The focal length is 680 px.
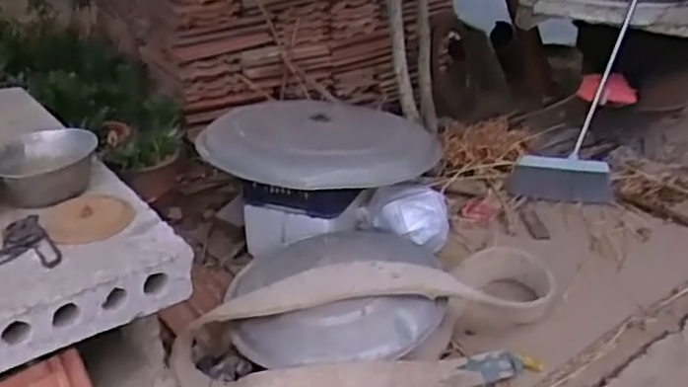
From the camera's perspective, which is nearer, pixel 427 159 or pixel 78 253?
pixel 78 253

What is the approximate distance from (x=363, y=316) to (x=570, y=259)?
788 millimetres

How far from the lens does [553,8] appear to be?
86.89 inches

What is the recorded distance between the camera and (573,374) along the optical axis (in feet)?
4.48

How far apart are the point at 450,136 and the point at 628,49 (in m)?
0.61

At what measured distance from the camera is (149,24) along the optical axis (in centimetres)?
238.0

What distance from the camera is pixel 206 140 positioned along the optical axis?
67.08 inches

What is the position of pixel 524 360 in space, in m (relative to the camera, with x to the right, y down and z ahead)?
(0.359, 0.332, 1.354)

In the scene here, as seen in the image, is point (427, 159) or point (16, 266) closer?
point (16, 266)

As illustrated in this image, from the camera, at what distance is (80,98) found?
2.24m

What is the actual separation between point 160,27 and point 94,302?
158.1 centimetres

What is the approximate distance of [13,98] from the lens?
1.54 meters

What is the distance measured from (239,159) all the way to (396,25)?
96.9cm

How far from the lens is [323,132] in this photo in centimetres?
169.4

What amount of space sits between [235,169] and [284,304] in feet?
1.40

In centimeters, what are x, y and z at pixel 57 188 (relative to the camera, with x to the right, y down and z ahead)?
(-45.8, -0.9, 109.2)

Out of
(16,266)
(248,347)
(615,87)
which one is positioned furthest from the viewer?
(615,87)

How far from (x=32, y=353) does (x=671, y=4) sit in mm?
1909

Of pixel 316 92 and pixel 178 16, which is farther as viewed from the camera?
pixel 316 92

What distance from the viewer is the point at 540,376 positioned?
4.396ft

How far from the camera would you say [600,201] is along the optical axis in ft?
6.65

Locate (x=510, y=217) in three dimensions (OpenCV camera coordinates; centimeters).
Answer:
(49.5, 7.2, 203.3)

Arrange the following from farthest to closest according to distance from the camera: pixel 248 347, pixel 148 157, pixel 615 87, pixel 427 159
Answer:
pixel 615 87, pixel 148 157, pixel 427 159, pixel 248 347
